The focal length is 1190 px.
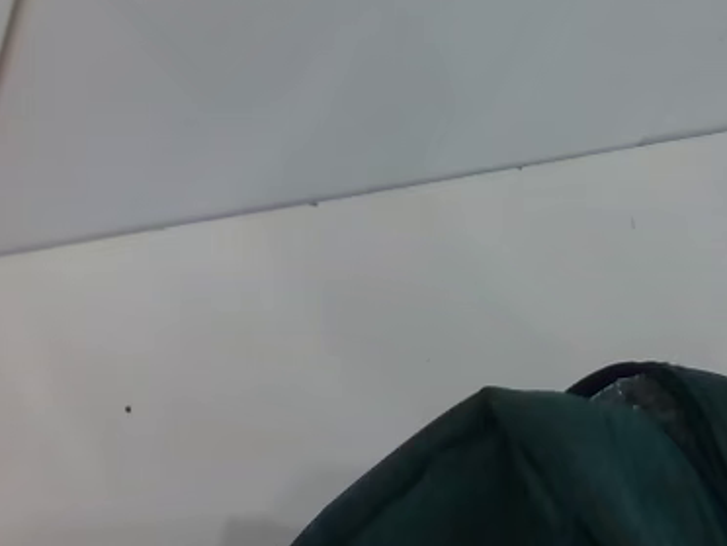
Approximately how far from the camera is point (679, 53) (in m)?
0.58

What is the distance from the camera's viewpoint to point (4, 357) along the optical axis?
0.38 m

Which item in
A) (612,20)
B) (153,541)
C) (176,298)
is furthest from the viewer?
(612,20)

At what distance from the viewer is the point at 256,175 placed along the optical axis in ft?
1.50

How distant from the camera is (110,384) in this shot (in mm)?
392

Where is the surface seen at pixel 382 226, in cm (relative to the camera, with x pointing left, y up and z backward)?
(-0.8, 2.0, -50.7)

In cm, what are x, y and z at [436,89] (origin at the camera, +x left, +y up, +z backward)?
(-2.9, 7.4, -48.0)

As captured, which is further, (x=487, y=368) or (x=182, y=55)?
(x=487, y=368)

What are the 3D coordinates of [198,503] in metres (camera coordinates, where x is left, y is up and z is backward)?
(0.051, -0.072, -0.374)

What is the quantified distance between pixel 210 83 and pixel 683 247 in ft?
0.98

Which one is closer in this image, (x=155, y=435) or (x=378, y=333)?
(x=155, y=435)

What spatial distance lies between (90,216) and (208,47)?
0.08 metres

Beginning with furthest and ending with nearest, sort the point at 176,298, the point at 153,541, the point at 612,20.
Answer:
the point at 612,20
the point at 176,298
the point at 153,541

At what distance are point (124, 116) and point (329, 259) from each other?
0.12 meters

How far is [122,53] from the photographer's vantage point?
36.4 centimetres

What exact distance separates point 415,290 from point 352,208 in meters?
0.05

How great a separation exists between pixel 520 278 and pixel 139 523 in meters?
0.23

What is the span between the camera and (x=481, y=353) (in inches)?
18.93

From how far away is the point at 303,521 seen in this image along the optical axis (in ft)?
1.27

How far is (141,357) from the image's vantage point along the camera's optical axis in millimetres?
404

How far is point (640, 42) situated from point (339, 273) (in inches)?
7.41

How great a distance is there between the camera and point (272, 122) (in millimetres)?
435
